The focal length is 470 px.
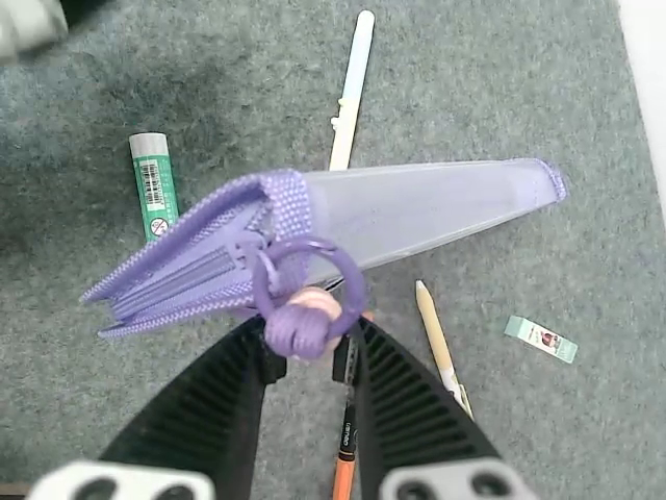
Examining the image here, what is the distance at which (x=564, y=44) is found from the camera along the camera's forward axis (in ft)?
1.20

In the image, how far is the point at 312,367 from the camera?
1.018 feet

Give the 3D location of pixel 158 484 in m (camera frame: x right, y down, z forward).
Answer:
(-0.028, 0.035, 0.071)

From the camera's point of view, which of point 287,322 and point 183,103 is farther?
point 183,103

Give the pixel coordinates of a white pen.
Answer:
(353, 83)

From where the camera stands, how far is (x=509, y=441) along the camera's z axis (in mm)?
362

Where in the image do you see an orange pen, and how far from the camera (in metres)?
[344, 458], 0.310 metres

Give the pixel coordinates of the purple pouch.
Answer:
[344,224]

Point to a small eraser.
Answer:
(539,339)

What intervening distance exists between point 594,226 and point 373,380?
1.138 ft

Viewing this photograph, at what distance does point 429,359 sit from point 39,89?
0.29 meters

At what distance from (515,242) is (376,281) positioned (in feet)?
0.39

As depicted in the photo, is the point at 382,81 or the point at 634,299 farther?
the point at 634,299

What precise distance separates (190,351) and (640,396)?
37.4 centimetres

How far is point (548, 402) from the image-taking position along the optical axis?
374 mm

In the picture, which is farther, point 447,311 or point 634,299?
point 634,299

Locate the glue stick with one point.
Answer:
(153,181)

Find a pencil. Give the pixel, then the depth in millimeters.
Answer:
(438,332), 332 millimeters

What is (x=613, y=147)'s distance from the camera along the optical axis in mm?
386

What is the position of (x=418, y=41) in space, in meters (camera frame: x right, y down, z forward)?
(0.052, -0.145, 0.325)

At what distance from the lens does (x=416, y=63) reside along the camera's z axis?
12.81 inches

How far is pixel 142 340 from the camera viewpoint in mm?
275

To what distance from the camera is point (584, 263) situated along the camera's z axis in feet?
1.25
